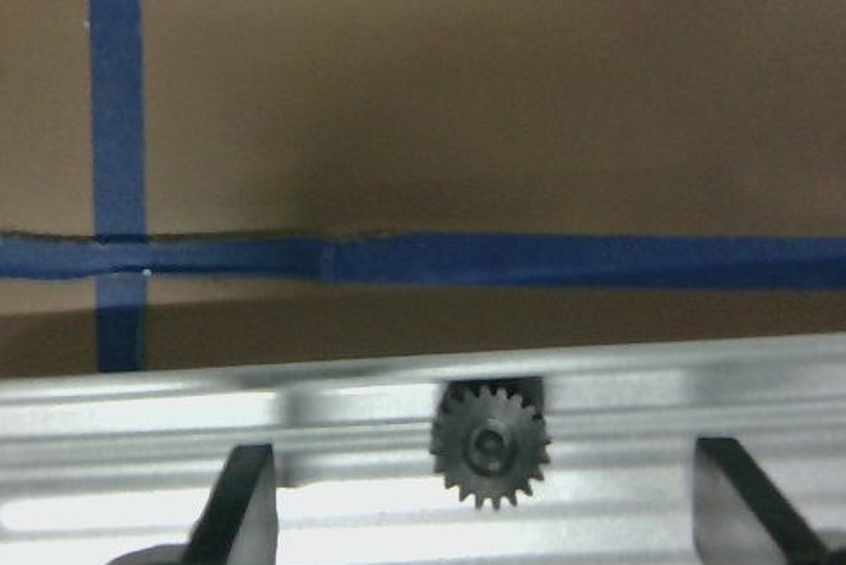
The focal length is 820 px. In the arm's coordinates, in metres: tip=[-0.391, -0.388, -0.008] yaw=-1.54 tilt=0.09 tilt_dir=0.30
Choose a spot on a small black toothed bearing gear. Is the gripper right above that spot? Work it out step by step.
Small black toothed bearing gear: pixel (489, 432)
Where the gripper would land: (480, 472)
Gap right in the image ≈ 0.001 m
Gap up in the image ≈ 0.012 m
Image right, in the arm's axes = (cos(yaw), sin(yaw)) = (cos(-1.54), sin(-1.54)) = (0.031, -1.000)
Image up, in the arm's axes = (-sin(yaw), cos(yaw)) = (1.000, 0.031)
Move = gap right × image right + gap up × image up = 0.001 × (0.031, -1.000) + 0.012 × (1.000, 0.031) = (0.012, -0.001) m
Target = tip + move = (-0.391, -0.388) + (0.012, -0.001) = (-0.379, -0.389) m
Length of the move = √(0.012² + (-0.001)²) = 0.012 m
Lined up (within 0.02 m)? 0.012 < 0.02, so yes
